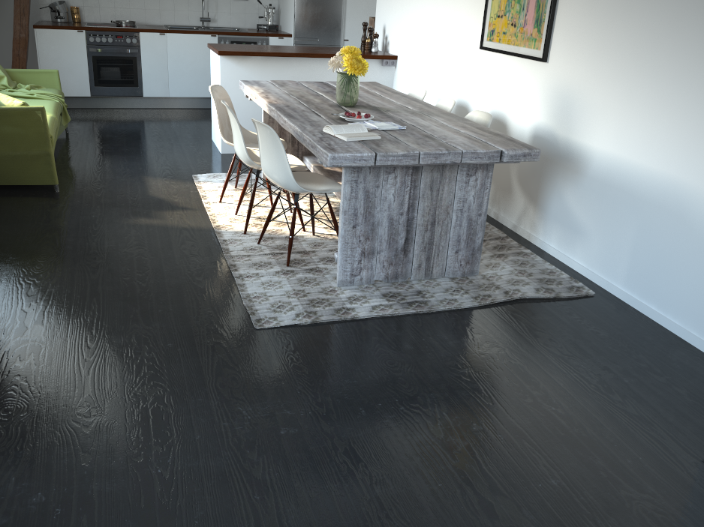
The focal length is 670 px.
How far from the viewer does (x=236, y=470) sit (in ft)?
7.16

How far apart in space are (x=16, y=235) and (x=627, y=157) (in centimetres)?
352

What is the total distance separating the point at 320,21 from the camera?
26.8 feet

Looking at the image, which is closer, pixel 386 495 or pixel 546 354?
pixel 386 495

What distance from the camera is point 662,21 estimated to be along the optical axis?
325 centimetres

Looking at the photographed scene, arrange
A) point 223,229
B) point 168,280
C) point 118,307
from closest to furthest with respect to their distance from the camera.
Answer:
point 118,307, point 168,280, point 223,229

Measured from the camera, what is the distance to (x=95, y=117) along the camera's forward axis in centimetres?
733

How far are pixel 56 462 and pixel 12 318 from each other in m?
1.13

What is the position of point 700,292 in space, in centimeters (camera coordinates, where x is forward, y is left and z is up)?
(315, -163, -14)

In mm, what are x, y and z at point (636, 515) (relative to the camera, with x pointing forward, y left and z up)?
(2114, -896, -794)

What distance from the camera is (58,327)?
2977 millimetres

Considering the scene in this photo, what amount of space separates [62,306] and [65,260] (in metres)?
0.59

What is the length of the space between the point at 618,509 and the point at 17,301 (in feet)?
8.97

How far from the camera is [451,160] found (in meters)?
3.24

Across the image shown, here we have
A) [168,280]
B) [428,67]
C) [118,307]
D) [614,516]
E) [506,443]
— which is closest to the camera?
[614,516]

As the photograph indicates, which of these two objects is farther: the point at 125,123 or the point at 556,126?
the point at 125,123

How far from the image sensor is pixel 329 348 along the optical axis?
295cm

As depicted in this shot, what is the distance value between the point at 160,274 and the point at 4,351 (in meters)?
0.97

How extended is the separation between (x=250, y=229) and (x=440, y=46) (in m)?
2.38

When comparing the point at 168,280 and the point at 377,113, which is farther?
the point at 377,113

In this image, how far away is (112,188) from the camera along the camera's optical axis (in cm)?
494

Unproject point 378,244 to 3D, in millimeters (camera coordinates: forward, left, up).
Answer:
(3523, -141, 99)

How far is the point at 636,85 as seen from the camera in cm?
344
